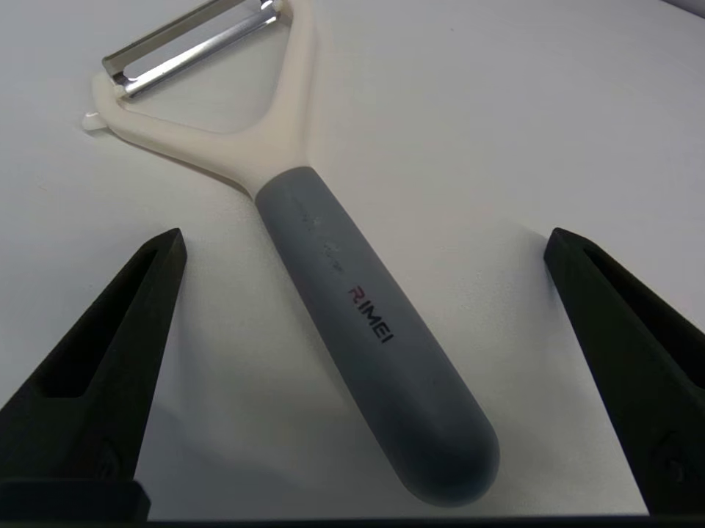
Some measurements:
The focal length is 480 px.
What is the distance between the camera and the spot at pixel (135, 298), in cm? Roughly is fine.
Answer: 9
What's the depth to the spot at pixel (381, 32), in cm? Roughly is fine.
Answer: 15
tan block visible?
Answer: no
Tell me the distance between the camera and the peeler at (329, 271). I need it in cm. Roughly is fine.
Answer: 11
